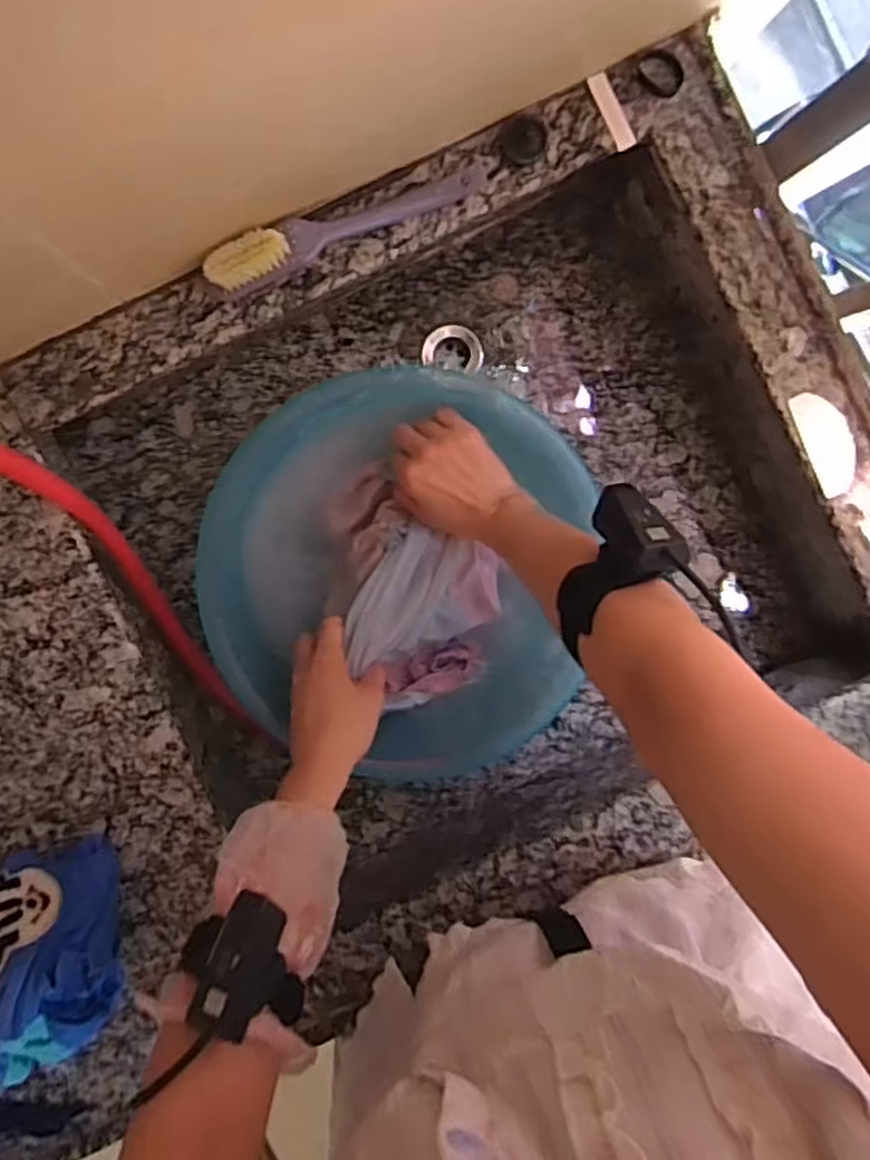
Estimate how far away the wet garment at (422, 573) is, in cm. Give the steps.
Edge pixels: (384, 463), (385, 709)
Physical size ≈ 22.2 cm
Size in pixels = sqrt((385 - 384)^2 + (709 - 463)^2) = 246 px
Focal length ≈ 770 px
Distance from the camera = focal length * physical size / size in pixels = 770 * 22.2 / 246 = 69.5 cm
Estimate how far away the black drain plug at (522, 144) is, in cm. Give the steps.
Edge pixels: (522, 114), (522, 168)
Physical size ≈ 4.2 cm
Size in pixels = 168 - 114 = 54 px
Distance from the camera = focal length * physical size / size in pixels = 770 * 4.2 / 54 = 59.9 cm
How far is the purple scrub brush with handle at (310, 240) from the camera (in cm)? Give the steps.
Edge pixels: (208, 283), (473, 164)
Physical size ≈ 21.9 cm
Size in pixels = sqrt((473 - 208)^2 + (283 - 164)^2) = 290 px
Distance from the camera = focal length * physical size / size in pixels = 770 * 21.9 / 290 = 58.1 cm
